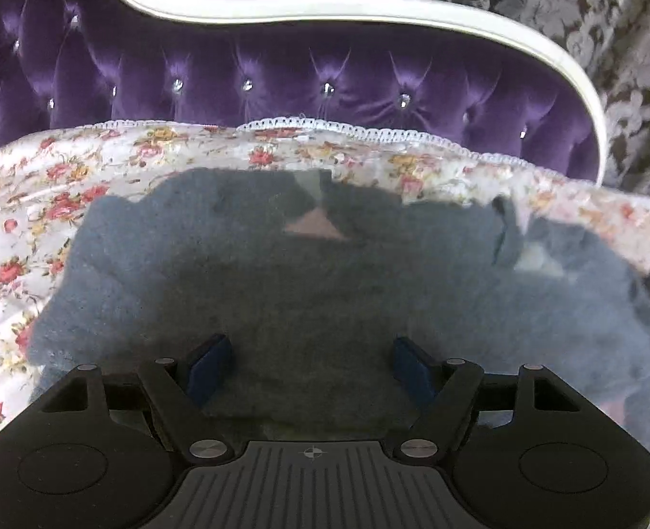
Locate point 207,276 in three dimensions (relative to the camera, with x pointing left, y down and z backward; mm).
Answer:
(58, 6, -170)

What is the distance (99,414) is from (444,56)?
44.9cm

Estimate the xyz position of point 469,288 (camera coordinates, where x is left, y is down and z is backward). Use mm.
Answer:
(-82, 14, -192)

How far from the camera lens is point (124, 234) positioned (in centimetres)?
17.6

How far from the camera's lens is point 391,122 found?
0.39 meters

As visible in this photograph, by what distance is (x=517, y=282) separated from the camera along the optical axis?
0.20m

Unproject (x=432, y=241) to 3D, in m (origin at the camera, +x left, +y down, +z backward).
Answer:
(-0.070, -0.014, -0.225)

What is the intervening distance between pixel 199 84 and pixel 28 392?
0.38 m

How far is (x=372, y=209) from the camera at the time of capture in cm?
24.5

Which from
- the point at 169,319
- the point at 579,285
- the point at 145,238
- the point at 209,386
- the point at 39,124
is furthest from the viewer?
the point at 39,124

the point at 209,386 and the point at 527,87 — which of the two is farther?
the point at 527,87

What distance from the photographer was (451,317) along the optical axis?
17.2 cm

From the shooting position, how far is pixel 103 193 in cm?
23.5

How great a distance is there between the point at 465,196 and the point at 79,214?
1.014ft

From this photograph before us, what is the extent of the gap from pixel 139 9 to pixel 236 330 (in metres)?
0.43

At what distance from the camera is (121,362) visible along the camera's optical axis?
12.3 cm

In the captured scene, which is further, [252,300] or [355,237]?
[355,237]

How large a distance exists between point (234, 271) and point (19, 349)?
0.12 m

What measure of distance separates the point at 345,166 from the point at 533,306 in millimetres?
194

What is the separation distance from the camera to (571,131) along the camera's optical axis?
1.313 feet

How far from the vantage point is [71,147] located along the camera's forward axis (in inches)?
10.57

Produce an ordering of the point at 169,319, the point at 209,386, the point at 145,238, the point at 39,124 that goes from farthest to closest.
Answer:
the point at 39,124 → the point at 145,238 → the point at 169,319 → the point at 209,386

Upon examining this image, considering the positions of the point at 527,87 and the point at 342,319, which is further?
the point at 527,87
